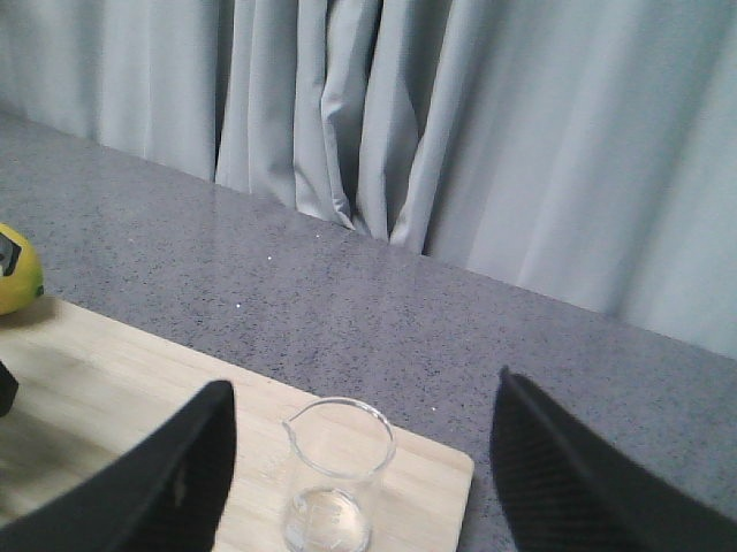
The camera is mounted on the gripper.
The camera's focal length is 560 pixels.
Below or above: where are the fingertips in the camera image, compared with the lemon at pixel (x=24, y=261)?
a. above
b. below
b. below
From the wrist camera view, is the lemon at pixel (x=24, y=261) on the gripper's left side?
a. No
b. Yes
b. Yes
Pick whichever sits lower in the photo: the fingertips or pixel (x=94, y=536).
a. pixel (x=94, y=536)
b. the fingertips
a. pixel (x=94, y=536)
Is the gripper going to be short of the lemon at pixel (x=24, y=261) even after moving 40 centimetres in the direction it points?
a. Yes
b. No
b. No
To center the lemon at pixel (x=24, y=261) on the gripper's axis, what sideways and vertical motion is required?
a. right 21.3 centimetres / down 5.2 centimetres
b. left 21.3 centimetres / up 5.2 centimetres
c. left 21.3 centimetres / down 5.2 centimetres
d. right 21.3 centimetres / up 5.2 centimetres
c. left 21.3 centimetres / down 5.2 centimetres
